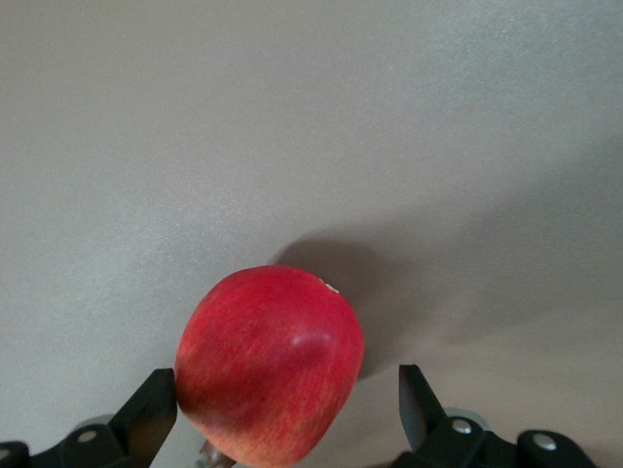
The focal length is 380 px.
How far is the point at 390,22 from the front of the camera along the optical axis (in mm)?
162

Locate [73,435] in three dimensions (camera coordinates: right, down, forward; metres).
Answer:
(-0.066, 0.055, 0.102)

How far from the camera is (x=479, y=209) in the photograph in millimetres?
170

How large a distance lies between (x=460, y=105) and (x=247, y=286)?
118 mm

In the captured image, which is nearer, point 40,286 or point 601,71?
point 601,71

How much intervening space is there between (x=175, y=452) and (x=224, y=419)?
13.0 centimetres

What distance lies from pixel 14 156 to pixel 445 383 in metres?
0.259

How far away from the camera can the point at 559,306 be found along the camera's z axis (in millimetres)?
172

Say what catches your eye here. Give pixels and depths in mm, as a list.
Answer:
- apple (267, 361): 126 mm

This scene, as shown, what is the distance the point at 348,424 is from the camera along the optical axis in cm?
20.0

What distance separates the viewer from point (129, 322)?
21.2 centimetres

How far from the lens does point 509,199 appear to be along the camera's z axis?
0.167m

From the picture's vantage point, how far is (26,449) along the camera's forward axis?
9.9cm

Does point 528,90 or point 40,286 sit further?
point 40,286

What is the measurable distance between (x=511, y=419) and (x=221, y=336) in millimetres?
152

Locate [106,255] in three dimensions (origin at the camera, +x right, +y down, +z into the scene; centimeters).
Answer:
(-11.4, 1.1, 20.7)

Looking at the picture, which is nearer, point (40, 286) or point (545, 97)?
point (545, 97)

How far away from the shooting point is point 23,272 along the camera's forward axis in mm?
218
